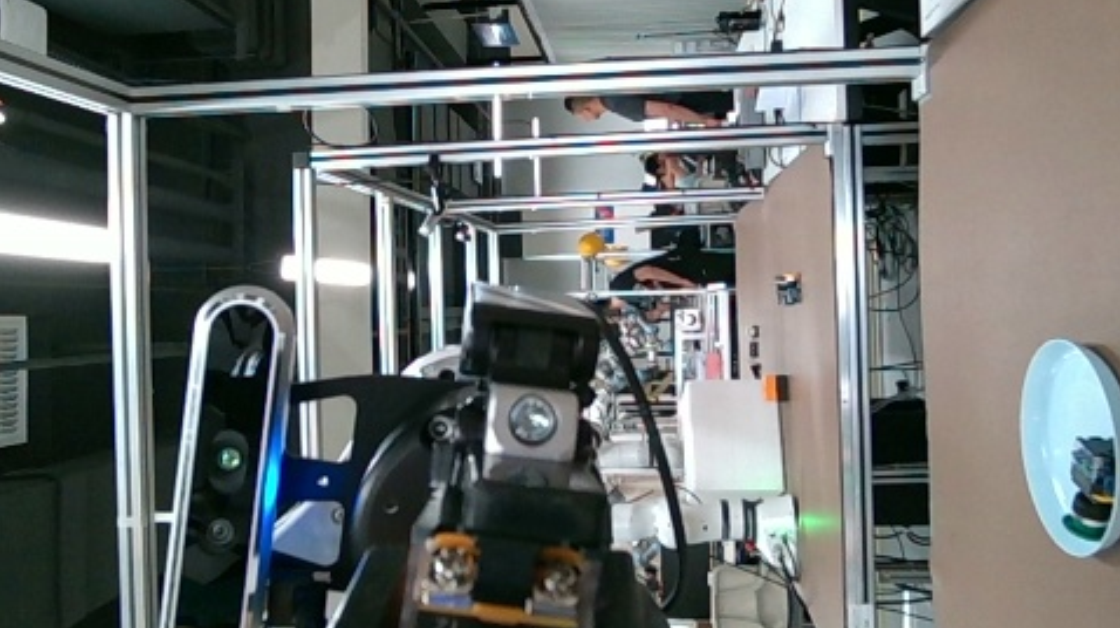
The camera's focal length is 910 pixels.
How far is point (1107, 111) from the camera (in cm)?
72.1
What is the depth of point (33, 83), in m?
1.179
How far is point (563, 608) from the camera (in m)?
0.125
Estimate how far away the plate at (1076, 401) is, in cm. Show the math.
Physical span ≈ 17.7 cm
Edges: (1080, 345), (1080, 556)
Span in pixels = 556 - 345 = 211 px
Depth = focal length * physical span / span in pixels = 910 * 17.7 / 211 = 76.3 cm
